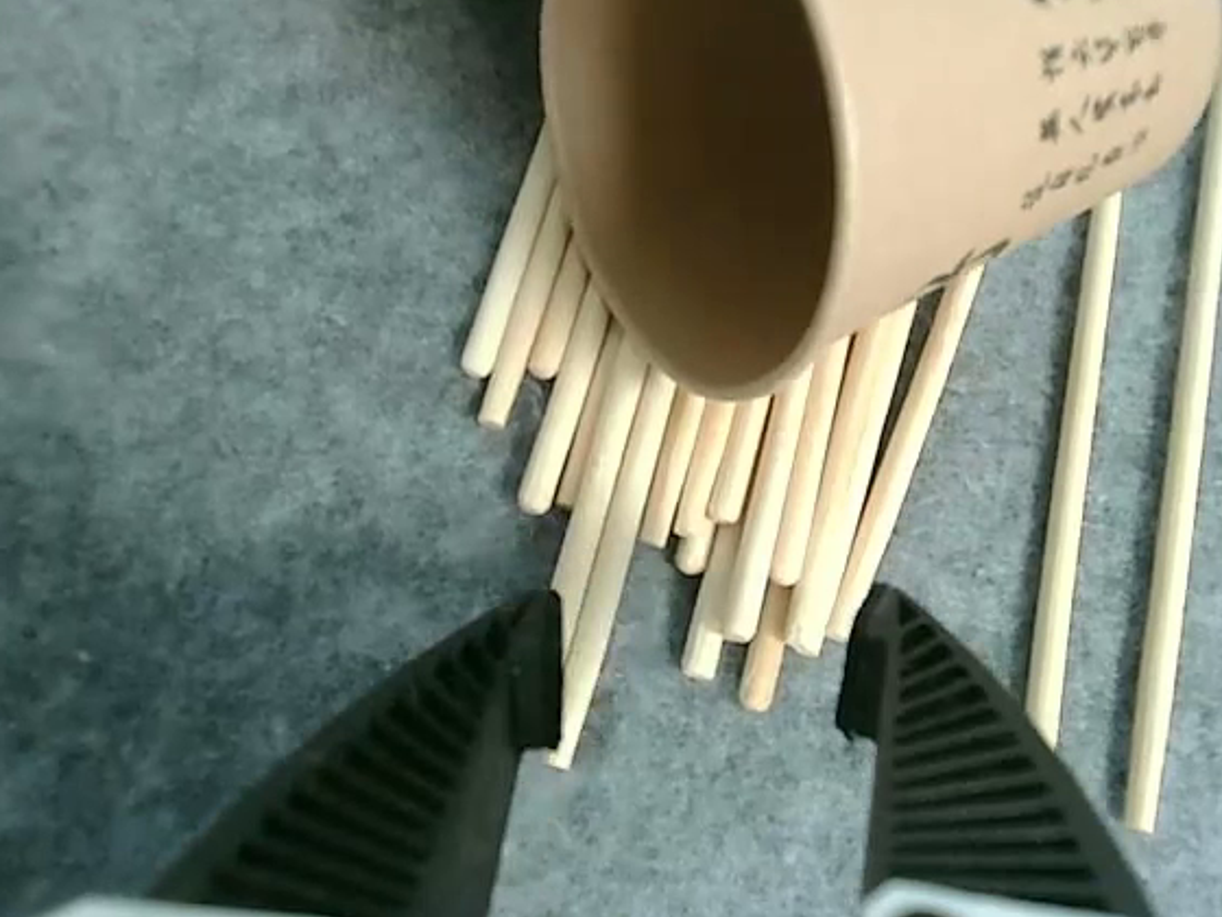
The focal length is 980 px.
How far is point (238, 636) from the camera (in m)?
0.150
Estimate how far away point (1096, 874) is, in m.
0.079
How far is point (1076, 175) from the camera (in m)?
0.149
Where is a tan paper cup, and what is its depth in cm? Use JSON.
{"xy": [854, 143], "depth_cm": 11.0}
